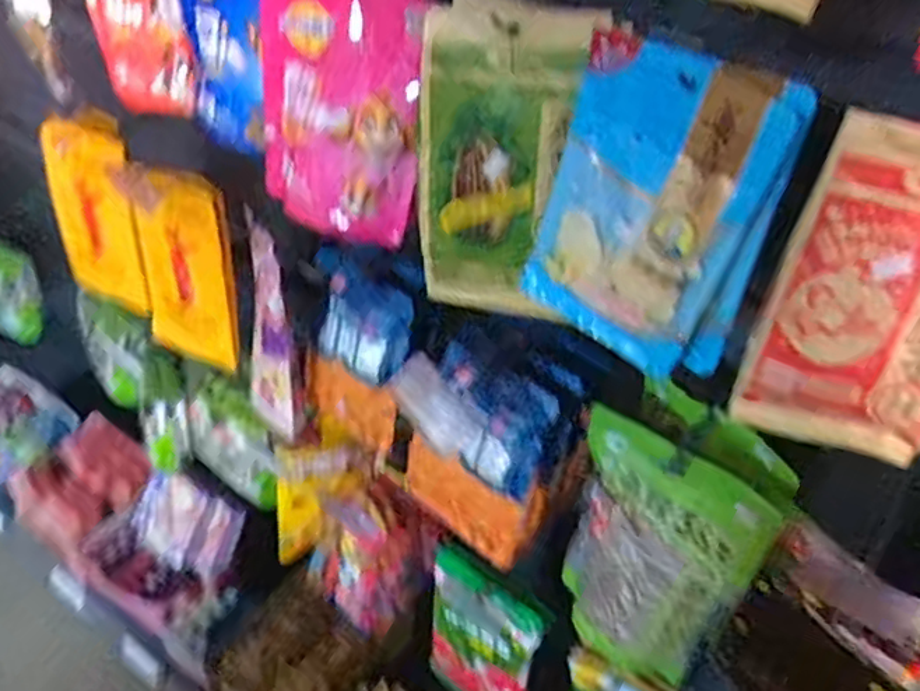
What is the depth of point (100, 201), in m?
1.064
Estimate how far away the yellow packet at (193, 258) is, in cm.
103.1
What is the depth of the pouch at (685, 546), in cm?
73.6
